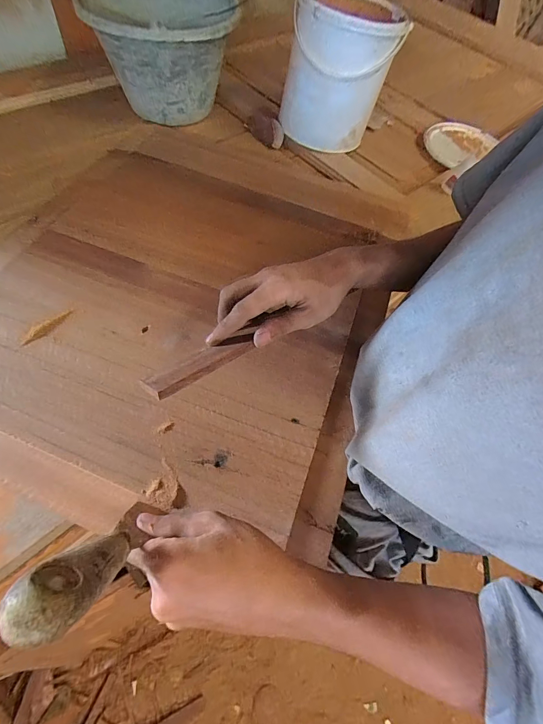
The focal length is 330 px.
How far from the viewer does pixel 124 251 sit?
44.0cm

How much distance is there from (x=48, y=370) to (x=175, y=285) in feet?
0.575

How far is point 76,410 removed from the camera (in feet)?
1.104

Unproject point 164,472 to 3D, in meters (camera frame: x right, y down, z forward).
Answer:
(-0.103, 0.105, 0.319)

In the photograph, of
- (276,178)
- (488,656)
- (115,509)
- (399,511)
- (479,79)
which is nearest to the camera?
(488,656)

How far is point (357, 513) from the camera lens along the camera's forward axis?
37.8cm

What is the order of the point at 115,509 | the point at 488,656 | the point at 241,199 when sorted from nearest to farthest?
1. the point at 488,656
2. the point at 115,509
3. the point at 241,199

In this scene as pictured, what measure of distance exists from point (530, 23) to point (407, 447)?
210.8 cm

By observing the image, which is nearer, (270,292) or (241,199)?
(270,292)

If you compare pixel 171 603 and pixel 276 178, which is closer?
pixel 171 603

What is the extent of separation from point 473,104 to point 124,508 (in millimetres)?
1290

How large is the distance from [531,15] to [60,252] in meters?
2.106

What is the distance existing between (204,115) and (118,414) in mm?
628

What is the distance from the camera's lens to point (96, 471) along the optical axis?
12.29 inches

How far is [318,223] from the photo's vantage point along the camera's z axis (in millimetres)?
528

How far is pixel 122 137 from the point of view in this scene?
1.897 ft

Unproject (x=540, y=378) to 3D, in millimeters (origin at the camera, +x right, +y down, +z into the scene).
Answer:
(144, 8, 185)

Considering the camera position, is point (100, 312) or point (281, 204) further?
point (281, 204)

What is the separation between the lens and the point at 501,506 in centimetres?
21.9

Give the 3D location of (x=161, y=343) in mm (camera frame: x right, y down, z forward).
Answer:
(-131, -22, 387)

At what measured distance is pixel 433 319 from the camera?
0.892 feet

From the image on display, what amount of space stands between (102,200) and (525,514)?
60.0 cm

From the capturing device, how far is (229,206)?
0.516 metres
